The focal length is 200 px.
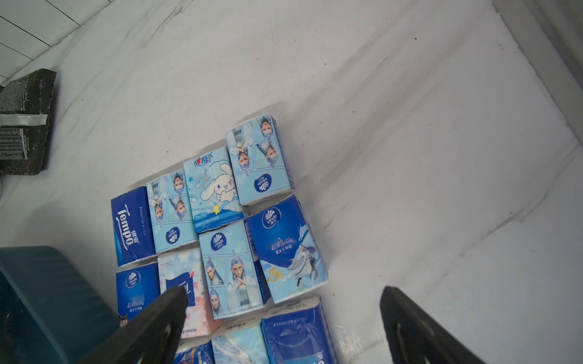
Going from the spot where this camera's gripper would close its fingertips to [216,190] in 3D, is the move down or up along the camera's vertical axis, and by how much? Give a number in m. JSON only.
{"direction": "up", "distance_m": 0.042}

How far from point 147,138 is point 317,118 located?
0.738 feet

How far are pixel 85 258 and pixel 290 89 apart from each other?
0.337 m

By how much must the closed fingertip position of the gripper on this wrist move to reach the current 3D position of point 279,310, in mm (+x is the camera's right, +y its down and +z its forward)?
(-4, 56, 87)

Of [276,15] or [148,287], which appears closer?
[148,287]

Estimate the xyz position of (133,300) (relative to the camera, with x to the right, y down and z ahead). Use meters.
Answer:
(-0.154, 0.114, 0.210)

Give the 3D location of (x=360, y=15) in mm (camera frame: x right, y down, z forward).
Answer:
(83, -165, 217)

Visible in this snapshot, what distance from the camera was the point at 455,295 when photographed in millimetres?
165

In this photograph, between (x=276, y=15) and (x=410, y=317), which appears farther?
(x=276, y=15)

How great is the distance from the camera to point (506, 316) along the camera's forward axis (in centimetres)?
15.5

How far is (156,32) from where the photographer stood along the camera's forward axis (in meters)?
0.294

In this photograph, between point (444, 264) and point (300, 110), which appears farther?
point (300, 110)

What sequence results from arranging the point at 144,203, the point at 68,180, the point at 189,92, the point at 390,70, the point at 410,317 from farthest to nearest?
the point at 68,180, the point at 189,92, the point at 144,203, the point at 390,70, the point at 410,317

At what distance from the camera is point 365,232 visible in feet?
0.618

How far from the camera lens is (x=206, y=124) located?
0.820ft

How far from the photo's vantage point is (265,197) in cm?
19.4

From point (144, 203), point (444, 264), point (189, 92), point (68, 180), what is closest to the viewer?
point (444, 264)

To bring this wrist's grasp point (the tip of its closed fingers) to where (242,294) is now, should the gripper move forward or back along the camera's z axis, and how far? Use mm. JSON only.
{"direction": "forward", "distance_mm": 86}

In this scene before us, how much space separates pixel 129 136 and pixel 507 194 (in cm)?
41.5

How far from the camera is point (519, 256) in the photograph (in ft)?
0.517

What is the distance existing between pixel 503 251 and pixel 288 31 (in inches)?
11.14

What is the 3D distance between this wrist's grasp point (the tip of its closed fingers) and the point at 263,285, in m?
0.102

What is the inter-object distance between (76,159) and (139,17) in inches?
8.67

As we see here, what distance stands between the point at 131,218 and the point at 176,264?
0.073 m

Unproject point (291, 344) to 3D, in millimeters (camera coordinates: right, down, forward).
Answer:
(7, 123, 165)

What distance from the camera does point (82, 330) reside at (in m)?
0.207

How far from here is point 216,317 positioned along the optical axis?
0.185m
